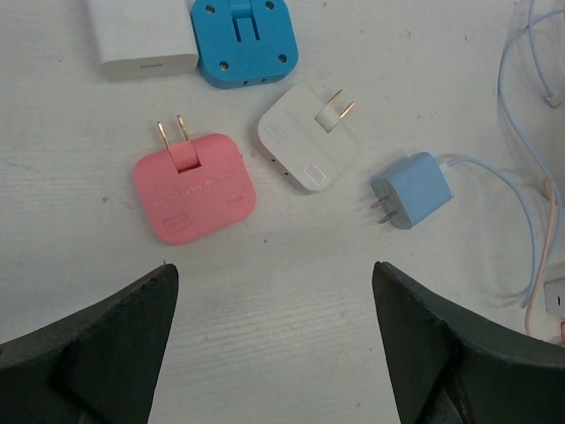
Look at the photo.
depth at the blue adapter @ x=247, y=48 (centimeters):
25
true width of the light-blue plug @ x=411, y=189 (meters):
0.05
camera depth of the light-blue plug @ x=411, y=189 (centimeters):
28
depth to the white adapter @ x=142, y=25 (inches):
8
